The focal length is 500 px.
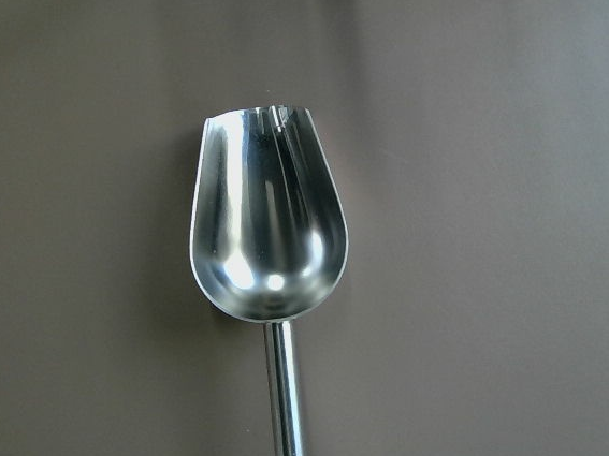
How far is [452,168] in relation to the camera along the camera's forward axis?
342 millimetres

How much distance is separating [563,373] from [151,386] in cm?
28.1

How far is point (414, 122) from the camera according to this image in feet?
1.128

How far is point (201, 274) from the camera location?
30.6cm

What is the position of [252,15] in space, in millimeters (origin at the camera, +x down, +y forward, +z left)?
(-150, 350, 36)

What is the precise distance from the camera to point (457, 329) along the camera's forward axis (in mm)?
339

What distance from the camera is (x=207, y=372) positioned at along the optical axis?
346 mm

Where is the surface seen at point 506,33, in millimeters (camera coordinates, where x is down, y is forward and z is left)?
(-134, 342, -139)

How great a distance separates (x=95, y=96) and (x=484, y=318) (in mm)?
314

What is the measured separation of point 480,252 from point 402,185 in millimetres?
70

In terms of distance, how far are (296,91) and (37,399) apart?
0.284 m

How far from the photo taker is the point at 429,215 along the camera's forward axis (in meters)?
0.342

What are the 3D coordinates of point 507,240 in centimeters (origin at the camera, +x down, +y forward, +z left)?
(0.9, 33.8, -13.8)

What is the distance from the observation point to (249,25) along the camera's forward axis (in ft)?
1.147

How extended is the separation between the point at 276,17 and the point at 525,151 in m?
0.196

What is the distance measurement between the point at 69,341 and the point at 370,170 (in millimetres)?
243

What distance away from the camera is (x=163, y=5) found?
0.353m

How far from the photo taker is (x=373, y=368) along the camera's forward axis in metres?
0.341
